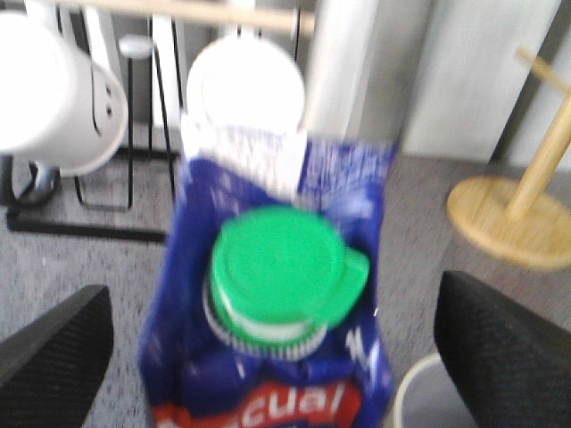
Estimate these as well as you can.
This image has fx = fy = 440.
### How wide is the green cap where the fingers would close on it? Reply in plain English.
To grasp the green cap, the gripper must open about 1.3 inches.

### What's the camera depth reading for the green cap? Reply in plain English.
In this image, the depth of the green cap is roughly 3.9 inches.

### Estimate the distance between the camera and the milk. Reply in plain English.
The z-distance from the camera to the milk is 3.7 inches.

